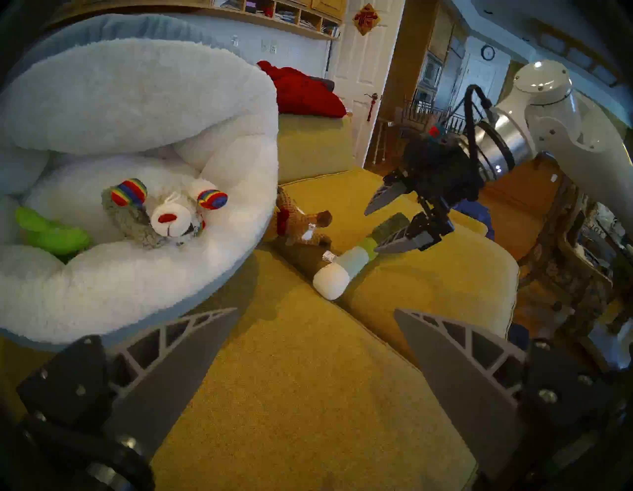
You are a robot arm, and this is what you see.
Where along the depth axis is the point at (454, 76), counting from the camera? -> ~3.661 m.
Can you tell how far the grey plush near (134, 218) is from the camera? -> ~0.263 m.
Checking: how far is the grey plush near (134, 218) from the point at (412, 394)? -> ~0.404 m.
